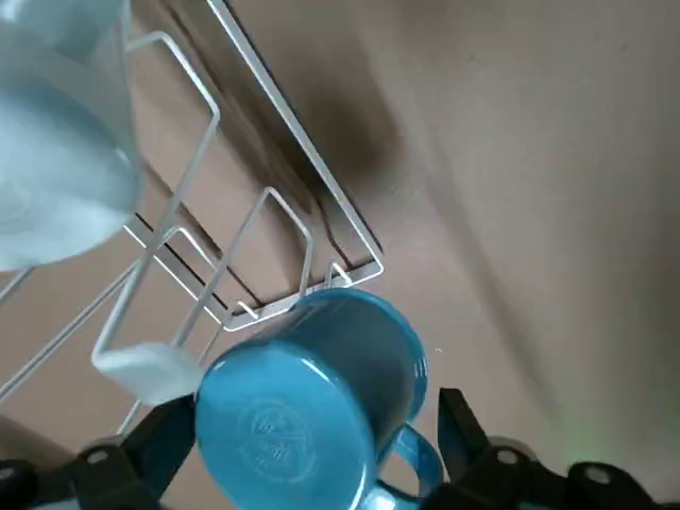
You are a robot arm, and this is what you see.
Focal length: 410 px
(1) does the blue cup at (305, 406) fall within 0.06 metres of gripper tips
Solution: Yes.
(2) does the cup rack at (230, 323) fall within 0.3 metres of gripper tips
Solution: Yes.
